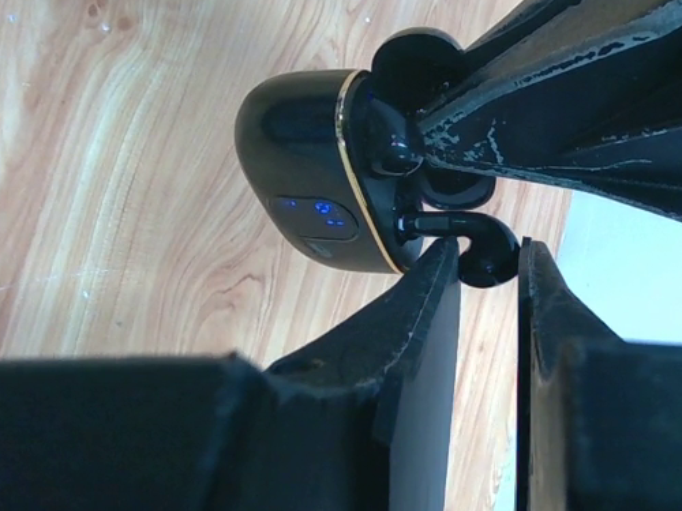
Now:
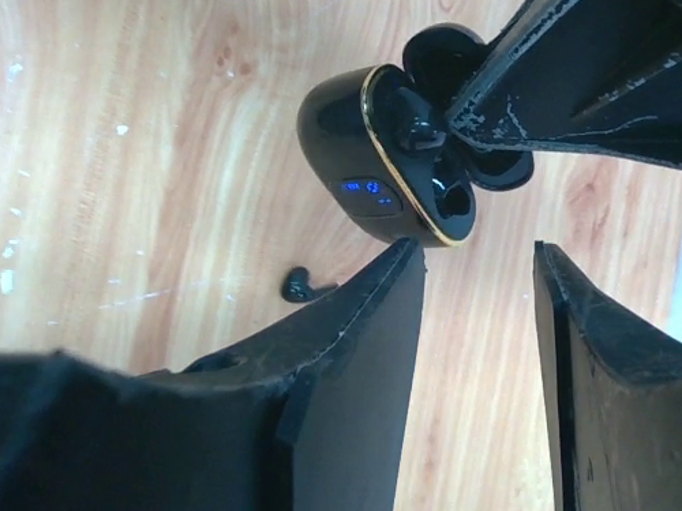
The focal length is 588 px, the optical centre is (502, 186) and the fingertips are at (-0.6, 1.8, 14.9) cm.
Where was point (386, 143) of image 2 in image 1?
[356, 164]
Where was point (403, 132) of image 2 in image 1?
[377, 154]
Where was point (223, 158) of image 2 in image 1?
[88, 129]
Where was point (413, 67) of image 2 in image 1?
[383, 71]
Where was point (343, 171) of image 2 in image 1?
[289, 186]
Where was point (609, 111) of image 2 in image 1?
[604, 150]
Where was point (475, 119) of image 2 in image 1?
[447, 138]
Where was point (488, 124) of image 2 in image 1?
[462, 146]
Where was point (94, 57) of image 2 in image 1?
out of view
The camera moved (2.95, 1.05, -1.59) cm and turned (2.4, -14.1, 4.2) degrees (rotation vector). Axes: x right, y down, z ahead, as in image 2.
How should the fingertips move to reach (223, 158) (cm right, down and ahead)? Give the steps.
Match in image 1: (88, 129)
Lens distortion: small
With the camera's turn undone = (88, 129) rotated by (-2.4, 14.1, -4.2) degrees = (274, 181)
Shift in x = 274 - 223 = 51 px
Pixels from centre = 274 - 502 = -228 px
Depth = (focal length · move right - pixels from centre · move ahead) / shift = (588 · 2.95 - (-228) · (-1.59)) / 51 = (1734.6 - 362.52) / 51 = 1372.08 / 51 = 26.9 cm
Right of the camera = (x - centre x) · depth / focal length = (223 - 502) · 26.9 / 588 = -12.8 cm
Down from the camera = (y - centre y) · depth / focal length = (158 - 186) · 26.9 / 588 = -1.3 cm
From the fingertips = (right, down, depth) - fingertips = (-12.8, -1.3, 26.9) - (-0.6, 1.8, 14.9) = (-12.2, -3.1, 12.0) cm
Between the fingers? no
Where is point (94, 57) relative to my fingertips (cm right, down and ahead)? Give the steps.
Match in image 1: out of view, so can't triangulate
Estimated depth ≈ 23.4 cm
Right of the camera ≈ -16.5 cm
Down from the camera ≈ -5.2 cm
From the fingertips = (right, down, depth) - fingertips = (-16.5, -5.2, 23.4) - (-0.6, 1.8, 14.9) = (-15.9, -7.0, 8.5) cm
Between the fingers? no
